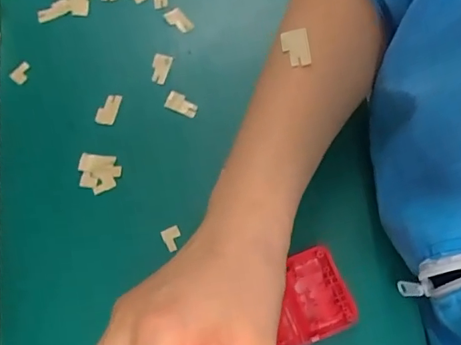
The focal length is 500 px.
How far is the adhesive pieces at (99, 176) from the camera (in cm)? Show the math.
Opposite edges: (78, 171), (122, 171)
Real size ≈ 3.5 cm
Size in the image = 122 - 78 = 44 px
Depth = focal length · real size / size in the image = 500 · 3.5 / 44 = 39.8 cm
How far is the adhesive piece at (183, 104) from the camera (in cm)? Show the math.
Opposite edges: (166, 97), (197, 112)
Real size ≈ 2.8 cm
Size in the image = √((197 - 166)² + (112 - 97)²) = 34 px
Depth = focal length · real size / size in the image = 500 · 2.8 / 34 = 41.2 cm
